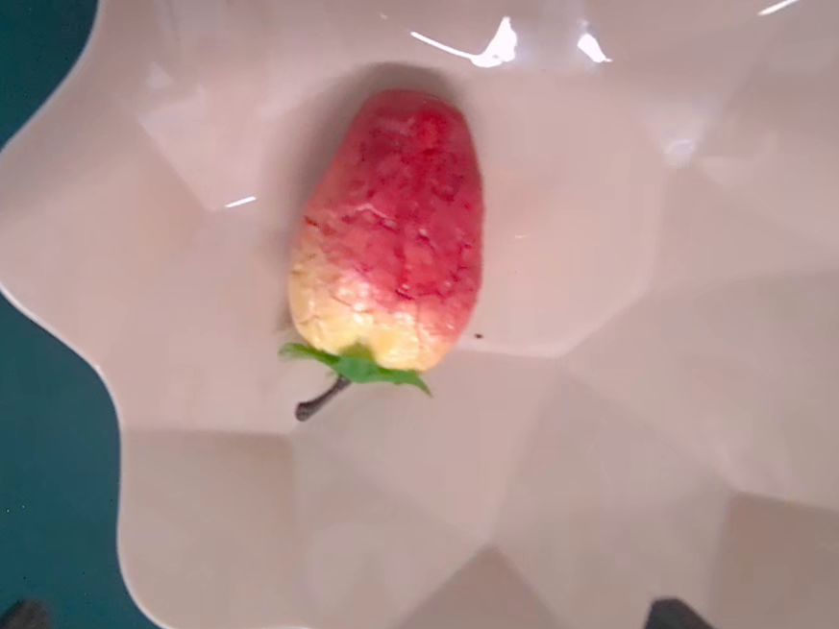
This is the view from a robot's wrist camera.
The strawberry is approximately 1.9 in in width.
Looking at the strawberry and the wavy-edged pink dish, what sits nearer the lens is the strawberry.
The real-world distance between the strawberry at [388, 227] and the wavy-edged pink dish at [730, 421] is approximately 4.3 in.
